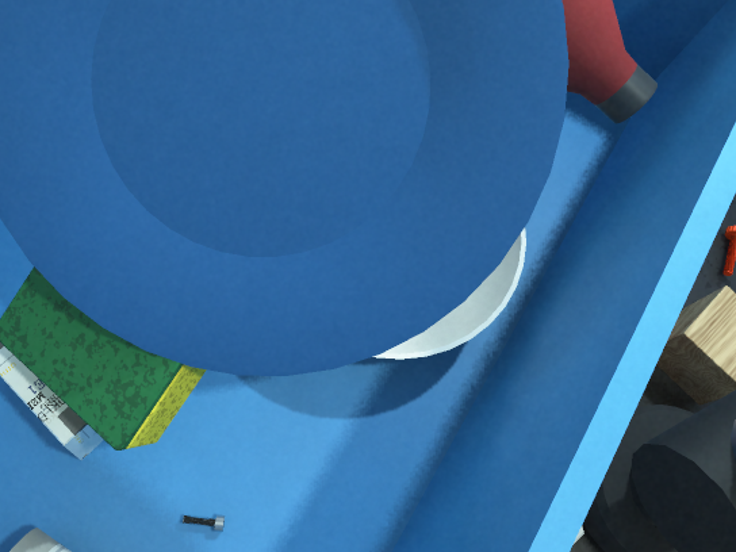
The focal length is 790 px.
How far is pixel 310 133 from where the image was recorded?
13.17 inches

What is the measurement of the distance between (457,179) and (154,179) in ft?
0.43

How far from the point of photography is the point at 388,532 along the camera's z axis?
0.47 metres

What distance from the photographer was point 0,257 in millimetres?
483

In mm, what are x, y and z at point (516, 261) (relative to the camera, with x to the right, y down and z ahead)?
(91, -9, 500)

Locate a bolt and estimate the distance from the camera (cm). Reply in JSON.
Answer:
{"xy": [733, 246], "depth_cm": 58.0}

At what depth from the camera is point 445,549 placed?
1.192 ft

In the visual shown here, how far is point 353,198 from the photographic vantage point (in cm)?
34.3

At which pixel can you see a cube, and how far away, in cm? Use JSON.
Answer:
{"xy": [717, 347], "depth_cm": 50.6}

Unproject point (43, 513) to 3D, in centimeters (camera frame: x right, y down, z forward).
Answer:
(-18.6, 13.7, 43.8)

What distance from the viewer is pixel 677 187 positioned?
14.60 inches

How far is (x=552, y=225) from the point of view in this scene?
56.7 cm

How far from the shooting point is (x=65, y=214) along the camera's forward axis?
0.33m

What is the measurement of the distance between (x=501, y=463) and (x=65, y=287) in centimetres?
21.1

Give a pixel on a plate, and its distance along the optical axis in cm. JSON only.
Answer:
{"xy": [264, 125], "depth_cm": 33.3}
